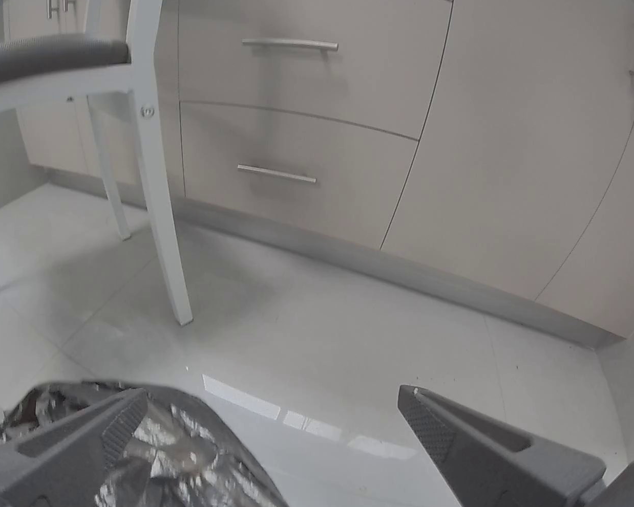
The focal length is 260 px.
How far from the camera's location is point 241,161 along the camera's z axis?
0.495 meters

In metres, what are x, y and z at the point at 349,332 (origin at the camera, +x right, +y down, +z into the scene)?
(0.064, 0.150, 0.502)

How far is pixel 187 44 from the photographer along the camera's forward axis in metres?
0.369

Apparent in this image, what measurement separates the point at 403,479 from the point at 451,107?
1.798 ft

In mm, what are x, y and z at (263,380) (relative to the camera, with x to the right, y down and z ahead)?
(-78, 200, 384)

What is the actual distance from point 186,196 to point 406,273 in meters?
0.554

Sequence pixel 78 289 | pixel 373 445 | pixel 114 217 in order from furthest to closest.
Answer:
pixel 114 217
pixel 78 289
pixel 373 445

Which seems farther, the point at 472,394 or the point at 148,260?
the point at 148,260

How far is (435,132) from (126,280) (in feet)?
2.126

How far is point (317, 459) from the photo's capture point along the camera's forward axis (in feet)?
1.013

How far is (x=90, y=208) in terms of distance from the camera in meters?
0.648

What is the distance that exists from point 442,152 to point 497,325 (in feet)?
1.517

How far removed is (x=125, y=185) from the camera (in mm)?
658

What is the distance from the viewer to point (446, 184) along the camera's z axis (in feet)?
1.434

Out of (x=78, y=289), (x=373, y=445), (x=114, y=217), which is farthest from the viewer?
(x=114, y=217)

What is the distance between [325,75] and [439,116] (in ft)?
0.617

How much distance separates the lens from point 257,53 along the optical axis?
1.219 feet

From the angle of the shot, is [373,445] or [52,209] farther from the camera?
[52,209]

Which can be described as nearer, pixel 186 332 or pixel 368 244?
pixel 186 332

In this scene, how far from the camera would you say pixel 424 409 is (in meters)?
0.080

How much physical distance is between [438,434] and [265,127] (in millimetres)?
489

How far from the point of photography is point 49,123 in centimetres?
49.8

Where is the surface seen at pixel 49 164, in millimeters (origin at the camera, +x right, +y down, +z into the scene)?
(-900, -323, 592)
